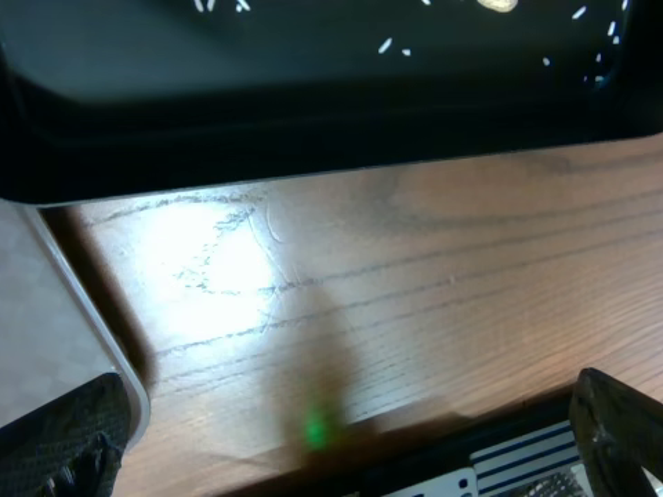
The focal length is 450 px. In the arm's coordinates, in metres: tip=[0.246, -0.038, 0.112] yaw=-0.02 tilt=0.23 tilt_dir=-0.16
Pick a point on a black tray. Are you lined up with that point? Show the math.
Black tray: at (91, 98)
Spot straight below the gripper: (280, 202)
Offset right in the picture ≈ -0.069 m
Offset up in the picture ≈ 0.049 m
Picture right, in the arm's axes = (cos(yaw), sin(yaw)) = (cos(-0.02), sin(-0.02)) = (1.000, -0.020)
Picture up, in the arm's axes = (-sin(yaw), cos(yaw)) = (0.020, 1.000)
Move = offset right × picture right + offset up × picture up = -0.069 × (1.000, -0.020) + 0.049 × (0.020, 1.000) = (-0.068, 0.050) m
Goal = tip + move = (0.246, -0.038) + (-0.068, 0.050) = (0.178, 0.012) m
Distance to move = √((-0.068)² + 0.050²) = 0.084 m
Lined up (within 0.02 m)? 0.084 ≥ 0.02, so no
